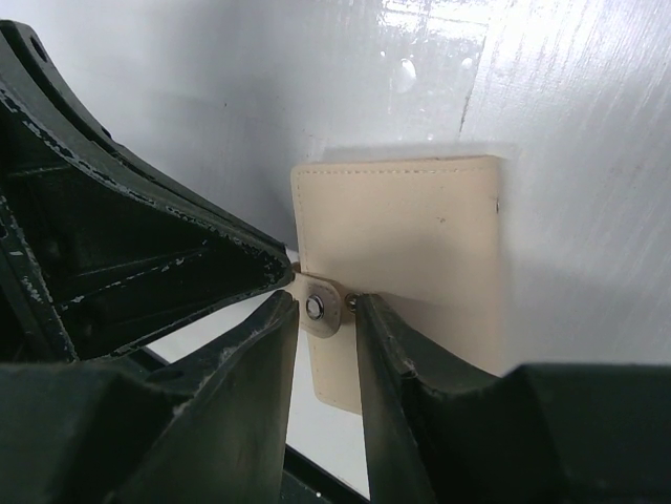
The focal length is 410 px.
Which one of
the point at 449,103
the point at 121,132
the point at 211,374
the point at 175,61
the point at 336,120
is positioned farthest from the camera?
the point at 121,132

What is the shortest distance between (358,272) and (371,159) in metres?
0.044

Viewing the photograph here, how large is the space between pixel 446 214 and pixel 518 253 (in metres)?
0.030

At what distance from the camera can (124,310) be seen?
139mm

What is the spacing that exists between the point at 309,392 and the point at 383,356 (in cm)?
13.7

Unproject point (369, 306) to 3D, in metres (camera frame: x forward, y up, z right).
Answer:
(0.125, -0.017, 0.011)

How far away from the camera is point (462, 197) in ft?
0.432

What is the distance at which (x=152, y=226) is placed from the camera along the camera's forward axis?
0.134 meters

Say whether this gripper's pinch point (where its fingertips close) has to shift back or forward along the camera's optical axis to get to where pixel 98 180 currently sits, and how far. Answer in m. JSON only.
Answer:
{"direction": "back", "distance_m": 0.030}

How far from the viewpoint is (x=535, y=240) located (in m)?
0.138

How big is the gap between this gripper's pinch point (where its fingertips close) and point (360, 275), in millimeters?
17

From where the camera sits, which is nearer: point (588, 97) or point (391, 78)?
point (588, 97)

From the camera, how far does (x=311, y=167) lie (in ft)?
0.514

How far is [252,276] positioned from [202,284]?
1.8 cm

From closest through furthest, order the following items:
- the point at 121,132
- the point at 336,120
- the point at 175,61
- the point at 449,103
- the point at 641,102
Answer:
the point at 641,102 → the point at 449,103 → the point at 336,120 → the point at 175,61 → the point at 121,132

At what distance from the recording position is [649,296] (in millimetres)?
125

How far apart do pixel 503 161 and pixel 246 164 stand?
0.365 ft

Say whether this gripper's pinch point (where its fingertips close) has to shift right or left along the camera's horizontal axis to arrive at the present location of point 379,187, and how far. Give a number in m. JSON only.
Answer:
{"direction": "right", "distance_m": 0.018}

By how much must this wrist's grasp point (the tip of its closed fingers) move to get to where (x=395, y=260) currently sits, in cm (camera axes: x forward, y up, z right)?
(-0.1, 1.4, 2.5)

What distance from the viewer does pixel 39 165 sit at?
0.111 m

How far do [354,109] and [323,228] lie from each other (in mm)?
47

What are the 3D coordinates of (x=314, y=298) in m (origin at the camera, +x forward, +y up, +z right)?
(0.165, -0.020, -0.008)

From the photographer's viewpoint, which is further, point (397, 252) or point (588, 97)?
point (397, 252)

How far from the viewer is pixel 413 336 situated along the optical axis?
0.099 meters

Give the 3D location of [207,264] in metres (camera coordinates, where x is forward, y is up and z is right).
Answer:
(0.148, -0.005, -0.045)

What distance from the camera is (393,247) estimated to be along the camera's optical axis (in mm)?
147

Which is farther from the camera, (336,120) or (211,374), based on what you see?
(336,120)
